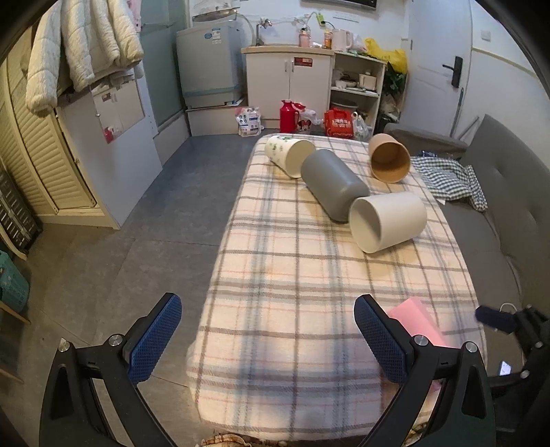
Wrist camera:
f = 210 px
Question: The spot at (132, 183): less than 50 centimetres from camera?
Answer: no

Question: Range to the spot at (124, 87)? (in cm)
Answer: 78.5

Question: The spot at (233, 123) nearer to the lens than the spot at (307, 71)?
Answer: no

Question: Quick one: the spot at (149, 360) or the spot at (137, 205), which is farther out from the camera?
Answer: spot at (137, 205)

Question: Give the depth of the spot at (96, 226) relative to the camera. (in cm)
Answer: 102.5

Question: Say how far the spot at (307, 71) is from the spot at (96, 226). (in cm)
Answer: 193.2

